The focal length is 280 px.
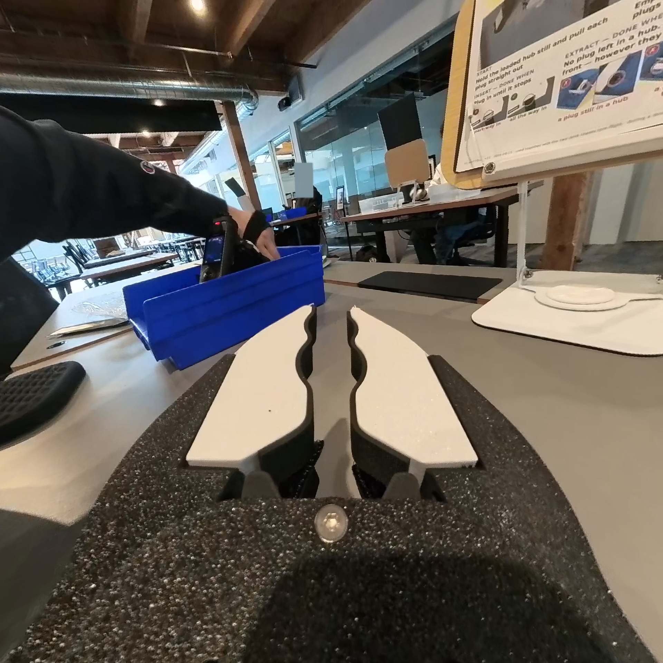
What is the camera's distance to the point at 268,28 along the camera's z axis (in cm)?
416.4

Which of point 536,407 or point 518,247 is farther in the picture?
point 518,247

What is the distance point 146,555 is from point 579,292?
44.9cm

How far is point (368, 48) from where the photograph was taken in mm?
3767

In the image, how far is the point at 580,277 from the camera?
0.394m

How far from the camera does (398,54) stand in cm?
353.4

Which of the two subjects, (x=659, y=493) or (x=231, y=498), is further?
(x=659, y=493)

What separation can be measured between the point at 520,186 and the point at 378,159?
4828mm

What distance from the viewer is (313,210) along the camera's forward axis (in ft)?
12.045

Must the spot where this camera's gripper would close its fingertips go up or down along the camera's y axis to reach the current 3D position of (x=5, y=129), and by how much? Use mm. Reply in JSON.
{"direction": "up", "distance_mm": 183}

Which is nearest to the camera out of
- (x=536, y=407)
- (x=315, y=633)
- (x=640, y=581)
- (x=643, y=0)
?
(x=315, y=633)

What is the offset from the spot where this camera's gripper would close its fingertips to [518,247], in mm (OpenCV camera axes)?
(256, -105, 238)

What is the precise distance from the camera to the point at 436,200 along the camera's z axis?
68.86 inches

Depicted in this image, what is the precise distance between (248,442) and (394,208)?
2.133 metres

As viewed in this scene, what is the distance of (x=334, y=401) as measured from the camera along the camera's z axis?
257mm

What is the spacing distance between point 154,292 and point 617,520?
0.605 meters

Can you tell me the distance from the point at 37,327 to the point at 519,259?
150.9cm

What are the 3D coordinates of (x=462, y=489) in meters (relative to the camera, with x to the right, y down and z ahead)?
(0.027, 0.032, 0.057)

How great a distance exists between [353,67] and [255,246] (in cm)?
516.3

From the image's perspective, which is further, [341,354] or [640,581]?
[341,354]

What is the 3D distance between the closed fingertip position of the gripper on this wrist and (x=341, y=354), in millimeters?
194

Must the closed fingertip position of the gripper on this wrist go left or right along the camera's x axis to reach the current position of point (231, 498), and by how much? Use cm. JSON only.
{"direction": "left", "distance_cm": 2.2}

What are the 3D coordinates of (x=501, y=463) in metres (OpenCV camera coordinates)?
(0.038, 0.029, 0.062)

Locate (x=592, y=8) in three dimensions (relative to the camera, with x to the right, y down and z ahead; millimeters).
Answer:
(241, -298, 257)

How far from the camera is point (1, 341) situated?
0.876m

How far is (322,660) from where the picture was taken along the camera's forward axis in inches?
1.40

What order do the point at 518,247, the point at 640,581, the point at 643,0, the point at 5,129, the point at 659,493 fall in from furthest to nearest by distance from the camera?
the point at 518,247
the point at 5,129
the point at 643,0
the point at 659,493
the point at 640,581
